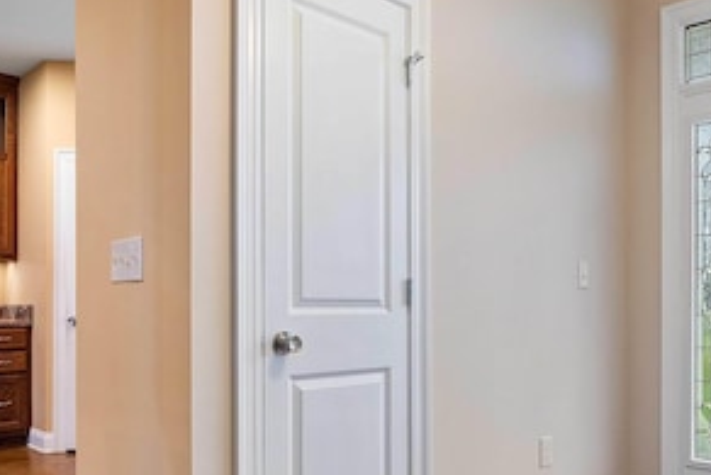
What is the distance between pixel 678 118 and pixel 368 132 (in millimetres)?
1813

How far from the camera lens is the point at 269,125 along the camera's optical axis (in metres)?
2.11

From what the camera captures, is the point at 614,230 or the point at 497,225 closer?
the point at 497,225

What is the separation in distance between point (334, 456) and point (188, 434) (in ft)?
1.57

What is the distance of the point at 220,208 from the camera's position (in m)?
2.00

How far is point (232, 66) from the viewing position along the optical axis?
2052mm

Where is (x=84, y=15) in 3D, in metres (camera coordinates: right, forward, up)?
(-0.83, 2.52, 0.68)

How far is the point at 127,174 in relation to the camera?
2.24m

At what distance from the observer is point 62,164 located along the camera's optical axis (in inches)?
213

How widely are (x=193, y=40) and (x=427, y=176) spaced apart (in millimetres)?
882

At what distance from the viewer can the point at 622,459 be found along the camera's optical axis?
3.36m

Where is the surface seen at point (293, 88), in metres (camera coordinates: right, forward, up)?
(-0.16, 2.18, 0.41)

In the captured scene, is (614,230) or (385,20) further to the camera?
(614,230)

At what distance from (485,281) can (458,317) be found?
208 millimetres

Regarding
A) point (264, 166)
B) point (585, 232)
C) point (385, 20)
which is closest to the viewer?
point (264, 166)

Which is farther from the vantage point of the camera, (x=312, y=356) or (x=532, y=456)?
(x=532, y=456)

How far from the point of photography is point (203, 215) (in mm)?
1970

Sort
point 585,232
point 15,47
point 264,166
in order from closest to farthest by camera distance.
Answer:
point 264,166 < point 585,232 < point 15,47

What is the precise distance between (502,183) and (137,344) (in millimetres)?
1476

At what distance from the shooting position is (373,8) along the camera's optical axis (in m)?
2.43

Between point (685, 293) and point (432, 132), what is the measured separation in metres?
1.58

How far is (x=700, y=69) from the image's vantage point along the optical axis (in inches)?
132

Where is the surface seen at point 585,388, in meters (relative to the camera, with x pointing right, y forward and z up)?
(1.05, 3.17, -0.68)
